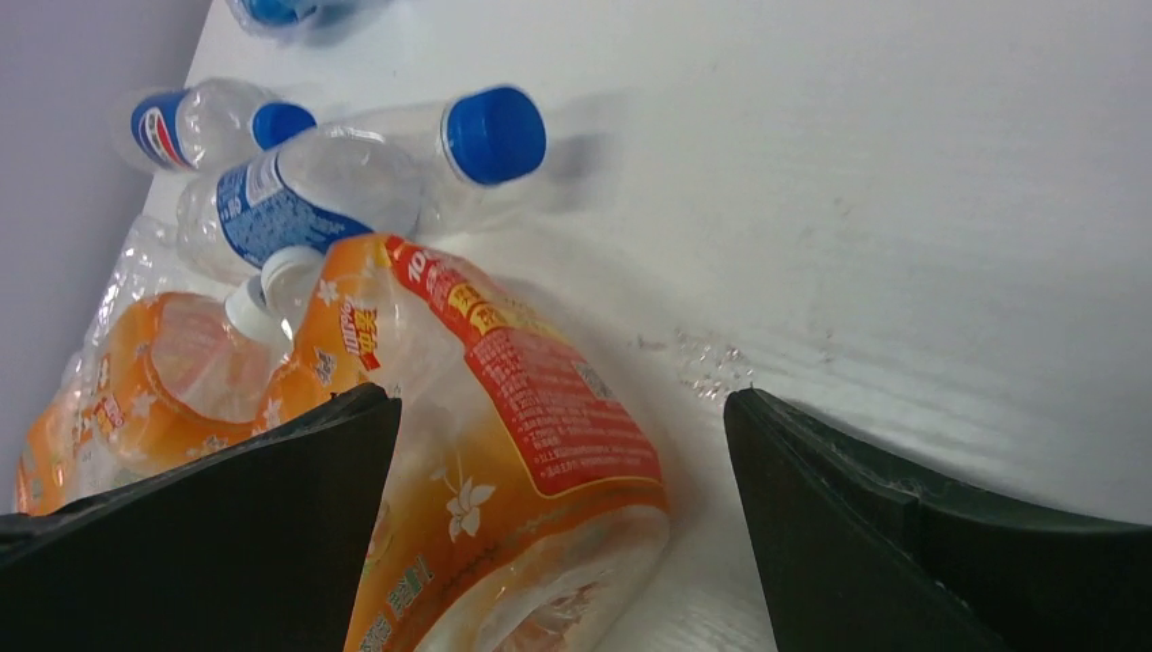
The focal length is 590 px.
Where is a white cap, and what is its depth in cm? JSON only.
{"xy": [246, 311], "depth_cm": 26.7}
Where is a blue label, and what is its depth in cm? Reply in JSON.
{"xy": [154, 116], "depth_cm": 37.5}
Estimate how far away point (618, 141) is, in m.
0.205
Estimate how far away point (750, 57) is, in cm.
18.0
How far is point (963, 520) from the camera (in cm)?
6.4
